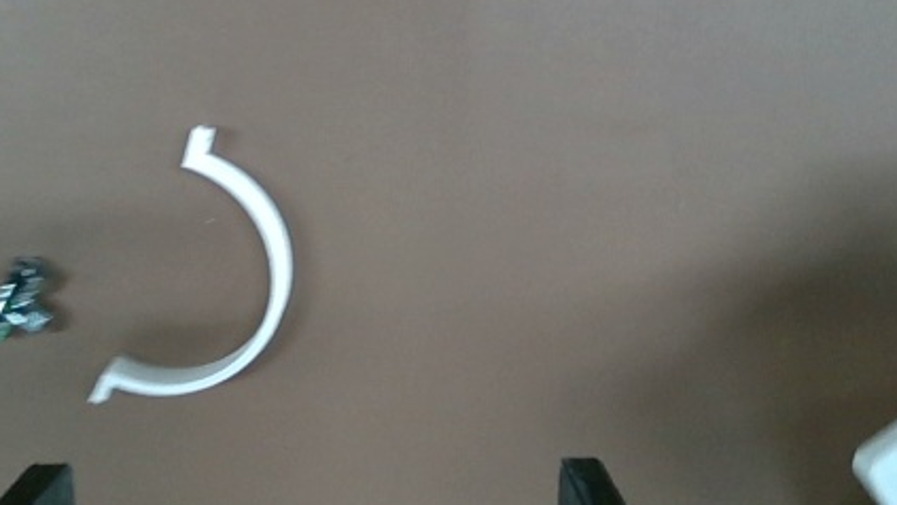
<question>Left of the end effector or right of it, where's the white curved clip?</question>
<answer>Left.</answer>
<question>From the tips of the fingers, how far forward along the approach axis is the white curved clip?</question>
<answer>36.7 cm.</answer>
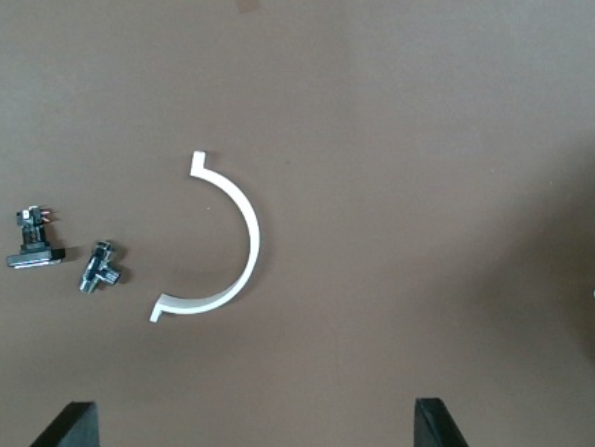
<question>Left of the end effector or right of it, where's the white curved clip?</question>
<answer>Left.</answer>
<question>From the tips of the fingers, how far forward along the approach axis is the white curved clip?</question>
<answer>42.0 cm.</answer>
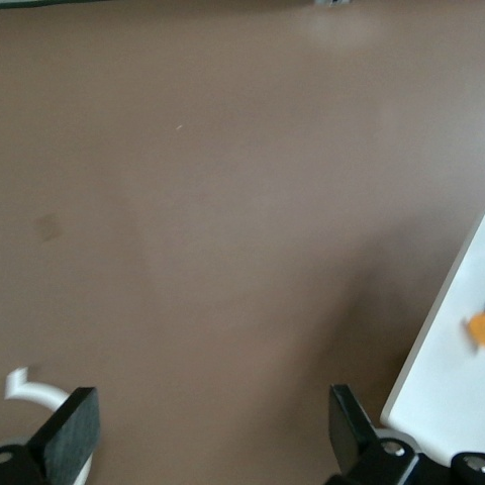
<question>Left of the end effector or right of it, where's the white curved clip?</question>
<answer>Left.</answer>
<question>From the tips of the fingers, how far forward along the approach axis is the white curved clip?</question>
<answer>26.5 cm.</answer>
